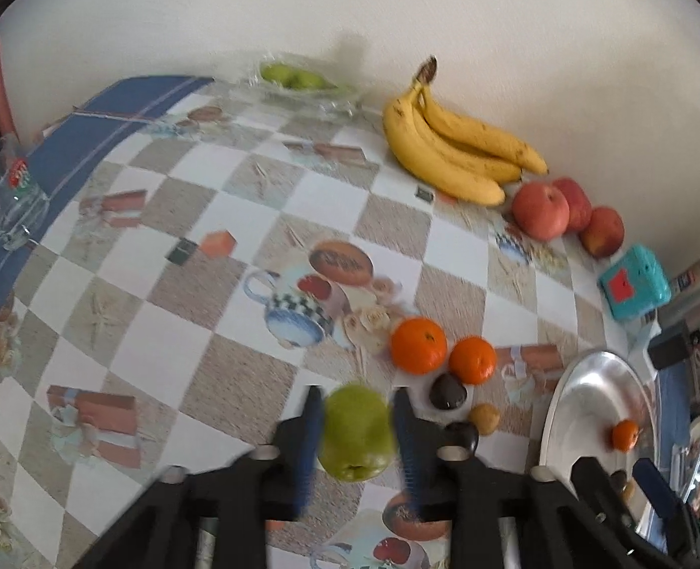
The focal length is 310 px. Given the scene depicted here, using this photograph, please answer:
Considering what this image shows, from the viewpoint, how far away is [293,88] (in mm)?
357

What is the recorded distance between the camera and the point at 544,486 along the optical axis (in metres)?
0.054

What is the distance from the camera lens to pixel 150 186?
9.97 inches

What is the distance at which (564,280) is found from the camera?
0.305 meters

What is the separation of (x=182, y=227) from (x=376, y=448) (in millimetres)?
234

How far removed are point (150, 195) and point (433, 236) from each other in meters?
0.279

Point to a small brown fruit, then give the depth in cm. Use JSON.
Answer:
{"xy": [484, 419], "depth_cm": 18.5}

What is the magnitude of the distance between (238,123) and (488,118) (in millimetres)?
335

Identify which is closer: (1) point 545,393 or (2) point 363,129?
(1) point 545,393

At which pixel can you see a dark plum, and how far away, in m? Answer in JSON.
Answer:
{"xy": [448, 392], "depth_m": 0.194}

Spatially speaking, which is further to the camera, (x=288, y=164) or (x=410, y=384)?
(x=288, y=164)

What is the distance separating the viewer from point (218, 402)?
0.581 feet

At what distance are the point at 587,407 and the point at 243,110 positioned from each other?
53.8cm

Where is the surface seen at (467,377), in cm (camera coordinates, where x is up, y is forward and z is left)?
(-6.5, 20.0, -8.4)

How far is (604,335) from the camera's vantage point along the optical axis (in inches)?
11.11

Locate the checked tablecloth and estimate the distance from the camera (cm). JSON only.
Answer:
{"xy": [188, 281], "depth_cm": 21.6}

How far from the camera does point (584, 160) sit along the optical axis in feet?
1.124

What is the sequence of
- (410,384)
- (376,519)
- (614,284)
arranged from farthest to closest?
(614,284)
(410,384)
(376,519)

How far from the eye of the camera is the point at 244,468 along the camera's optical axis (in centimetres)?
6.7

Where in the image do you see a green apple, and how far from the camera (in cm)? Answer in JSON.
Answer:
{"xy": [358, 439], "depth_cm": 10.9}

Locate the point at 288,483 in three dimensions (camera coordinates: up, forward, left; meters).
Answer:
(-0.051, 0.066, 0.016)
